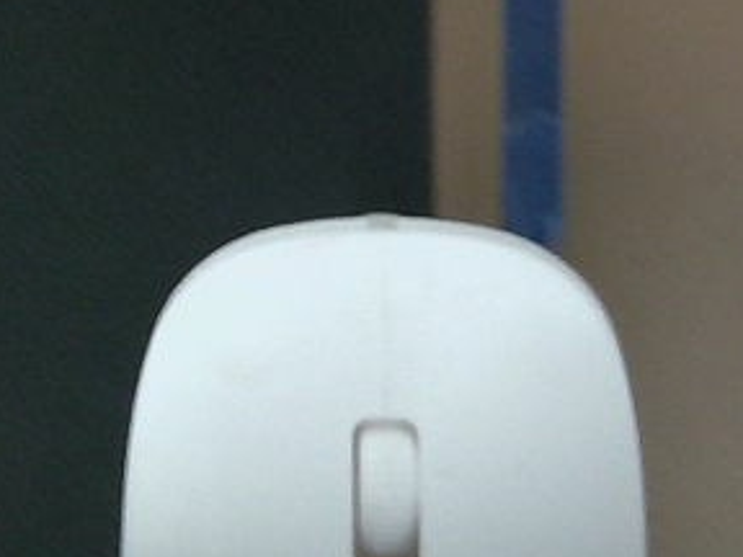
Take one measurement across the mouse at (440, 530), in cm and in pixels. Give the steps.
Physical span ~ 5.7 cm
Opposite edges: (123, 518), (644, 538)
Span in pixels = sqrt((644 - 123)**2 + (538 - 518)**2) = 521 px
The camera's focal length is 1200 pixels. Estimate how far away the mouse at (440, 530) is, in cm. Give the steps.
Distance = focal length * physical span / span in pixels = 1200 * 5.7 / 521 = 13.1 cm
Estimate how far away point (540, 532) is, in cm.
12.9
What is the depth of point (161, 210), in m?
0.19
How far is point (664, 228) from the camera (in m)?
0.19
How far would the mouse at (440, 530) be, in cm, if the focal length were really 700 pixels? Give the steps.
Distance = focal length * physical span / span in pixels = 700 * 5.7 / 521 = 7.7 cm
